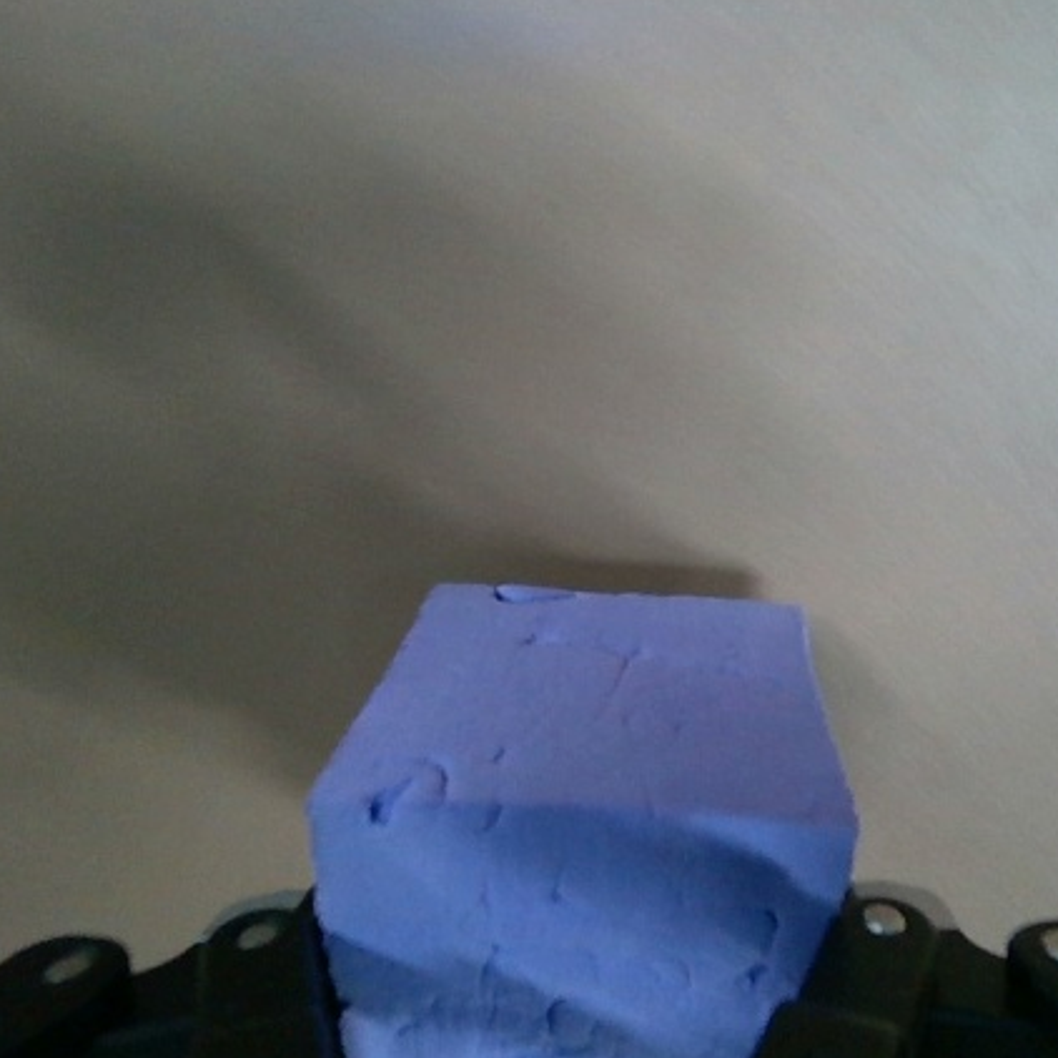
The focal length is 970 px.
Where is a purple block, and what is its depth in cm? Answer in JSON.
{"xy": [585, 811], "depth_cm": 10.5}
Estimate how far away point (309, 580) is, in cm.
18.2
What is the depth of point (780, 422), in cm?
16.9
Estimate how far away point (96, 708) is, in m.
0.19
